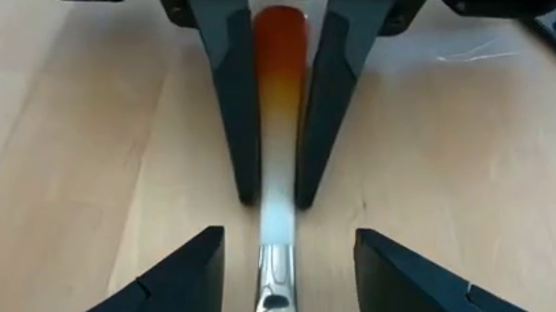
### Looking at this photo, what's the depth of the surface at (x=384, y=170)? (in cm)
Around 13.8 centimeters.

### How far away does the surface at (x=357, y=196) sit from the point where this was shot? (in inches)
Around 5.2 inches.

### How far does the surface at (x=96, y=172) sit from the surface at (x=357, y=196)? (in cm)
Around 8.1 centimeters.

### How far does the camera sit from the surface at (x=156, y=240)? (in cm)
Around 12.2 centimeters.

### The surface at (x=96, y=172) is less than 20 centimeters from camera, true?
Yep.

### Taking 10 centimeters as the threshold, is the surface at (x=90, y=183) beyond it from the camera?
Yep.

